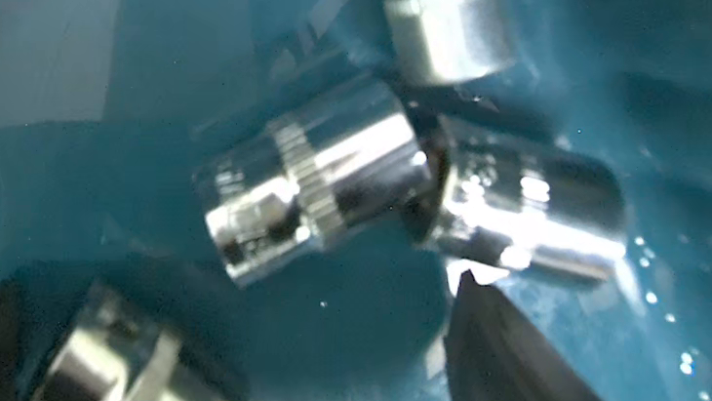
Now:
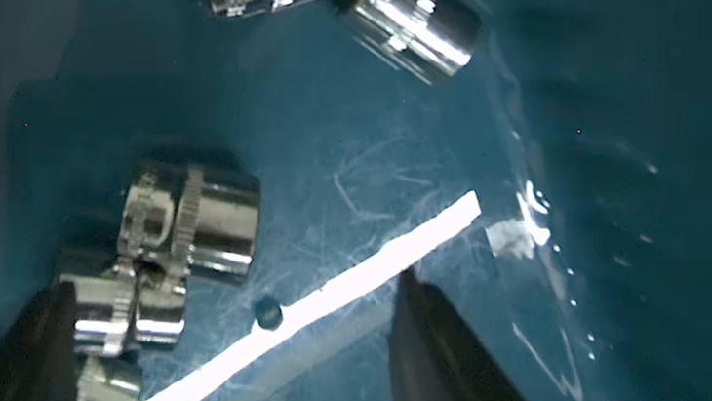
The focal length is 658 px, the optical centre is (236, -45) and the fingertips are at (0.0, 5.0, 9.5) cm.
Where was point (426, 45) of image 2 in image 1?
[556, 253]
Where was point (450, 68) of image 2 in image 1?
[595, 272]
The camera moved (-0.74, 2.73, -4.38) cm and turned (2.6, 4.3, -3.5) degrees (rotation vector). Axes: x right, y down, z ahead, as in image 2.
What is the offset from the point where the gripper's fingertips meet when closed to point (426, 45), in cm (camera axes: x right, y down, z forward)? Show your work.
Same point in image 1: (556, 253)
Lens distortion: small
Without the rotation = (556, 253) rotated by (-2.6, -4.3, 3.5) degrees = (484, 297)
Disparity in y = 297 − 45 = 252 px
Pixels from centre = 297 − (-45) = 342 px
Depth = (focal length × move down − pixels from centre × move ahead) / disparity = (658 × 2.73 − 342 × (-4.38)) / 252 = (1796.34 − (-1497.96)) / 252 = 3294.3 / 252 = 13.1 cm
Right of the camera = (x − centre x) × depth / focal length = (426 − 236) × 13.1 / 658 = 3.8 cm
Down from the camera = (y − centre y) × depth / focal length = (45 − (-45)) × 13.1 / 658 = 1.8 cm
From the fingertips = (right, down, depth) − fingertips = (3.8, 1.8, 13.1) − (0.0, 5.0, 9.5) = (3.8, -3.2, 3.6) cm
Is that point where the fingertips would close? no
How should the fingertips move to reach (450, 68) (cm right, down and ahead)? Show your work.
Same point in image 1: (595, 272)
Lens distortion: small
Without the rotation = (595, 272) rotated by (-2.6, -4.3, 3.5) degrees = (521, 317)
Disparity in y = 317 − 68 = 249 px
Pixels from centre = 317 − (-45) = 362 px
Depth = (focal length × move down − pixels from centre × move ahead) / disparity = (658 × 2.73 − 362 × (-4.38)) / 249 = (1796.34 − (-1585.56)) / 249 = 3381.9 / 249 = 13.6 cm
Right of the camera = (x − centre x) × depth / focal length = (450 − 236) × 13.6 / 658 = 4.4 cm
Down from the camera = (y − centre y) × depth / focal length = (68 − (-45)) × 13.6 / 658 = 2.3 cm
From the fingertips = (right, down, depth) − fingertips = (4.4, 2.3, 13.6) − (0.0, 5.0, 9.5) = (4.4, -2.7, 4.1) cm
Is that point where the fingertips would close? no
